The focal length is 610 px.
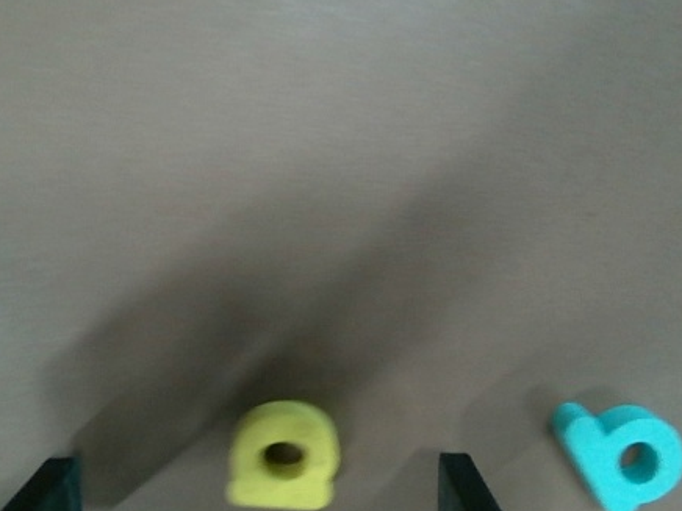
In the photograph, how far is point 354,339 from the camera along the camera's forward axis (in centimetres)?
14.5

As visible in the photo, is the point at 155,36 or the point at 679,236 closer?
the point at 155,36

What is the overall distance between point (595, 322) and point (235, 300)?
0.087m

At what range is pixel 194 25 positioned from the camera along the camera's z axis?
126 millimetres

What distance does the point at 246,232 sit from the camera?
5.39 inches

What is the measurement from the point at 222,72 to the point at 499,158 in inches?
2.57

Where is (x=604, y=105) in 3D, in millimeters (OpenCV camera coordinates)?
(60, -34, 141)

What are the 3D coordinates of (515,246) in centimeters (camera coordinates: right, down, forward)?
(4.1, -0.2, 14.5)

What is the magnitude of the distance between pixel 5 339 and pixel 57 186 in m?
0.038

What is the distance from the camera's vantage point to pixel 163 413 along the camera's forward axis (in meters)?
0.143

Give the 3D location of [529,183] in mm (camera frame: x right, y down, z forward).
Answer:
(43, -17, 143)

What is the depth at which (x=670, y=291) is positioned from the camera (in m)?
0.153

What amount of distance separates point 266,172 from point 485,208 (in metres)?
0.051

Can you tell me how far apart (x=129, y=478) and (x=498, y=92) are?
126 mm

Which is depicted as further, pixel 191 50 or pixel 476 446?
pixel 476 446

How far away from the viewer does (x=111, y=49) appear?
0.125m

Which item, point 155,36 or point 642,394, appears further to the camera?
point 642,394

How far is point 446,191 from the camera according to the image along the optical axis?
14.1 cm

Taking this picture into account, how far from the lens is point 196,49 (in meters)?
0.127

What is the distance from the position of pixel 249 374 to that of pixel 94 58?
7.9cm

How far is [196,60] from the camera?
128mm
